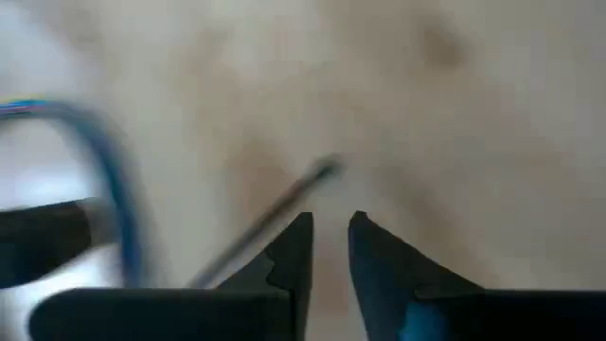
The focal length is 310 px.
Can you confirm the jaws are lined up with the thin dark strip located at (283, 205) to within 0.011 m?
no
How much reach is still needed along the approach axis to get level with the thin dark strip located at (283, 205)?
Roughly 3.5 cm.
